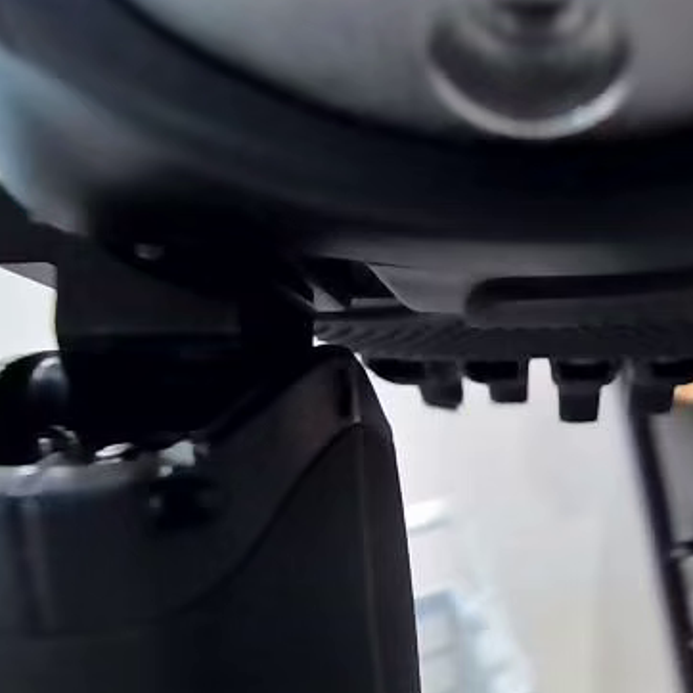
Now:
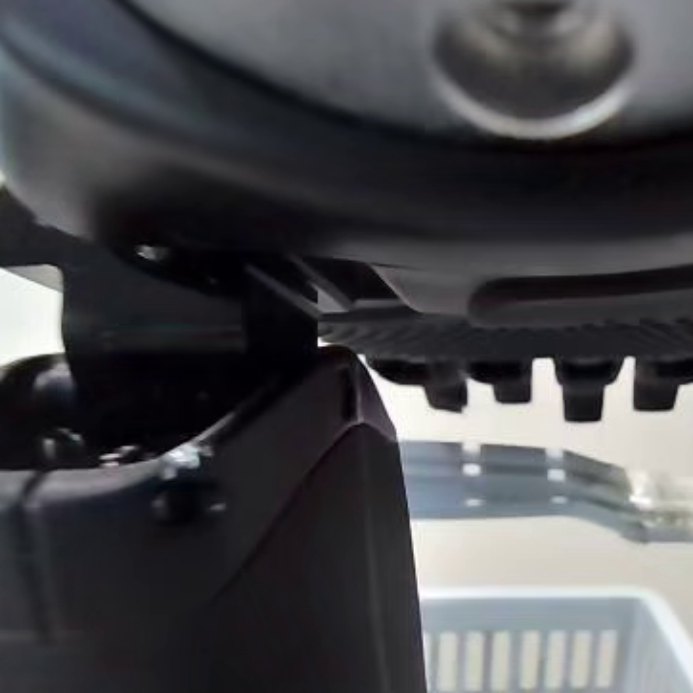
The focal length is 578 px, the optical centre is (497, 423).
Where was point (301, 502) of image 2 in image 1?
on the gripper
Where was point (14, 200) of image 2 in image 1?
on the gripper
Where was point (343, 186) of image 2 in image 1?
on the gripper
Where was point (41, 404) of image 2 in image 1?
on the gripper
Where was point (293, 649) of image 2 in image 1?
on the gripper
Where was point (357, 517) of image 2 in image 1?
on the gripper
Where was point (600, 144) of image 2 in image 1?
on the gripper
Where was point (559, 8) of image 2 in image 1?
on the gripper
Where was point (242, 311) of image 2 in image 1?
on the gripper
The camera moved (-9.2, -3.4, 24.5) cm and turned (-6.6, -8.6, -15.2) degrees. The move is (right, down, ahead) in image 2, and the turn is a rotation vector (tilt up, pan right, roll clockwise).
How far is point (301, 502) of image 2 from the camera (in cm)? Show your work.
Same point in image 1: it moves with the camera, so can't triangulate
Estimated depth ≈ 6.4 cm
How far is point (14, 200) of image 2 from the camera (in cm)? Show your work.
Same point in image 1: it moves with the camera, so can't triangulate
Estimated depth ≈ 6.2 cm
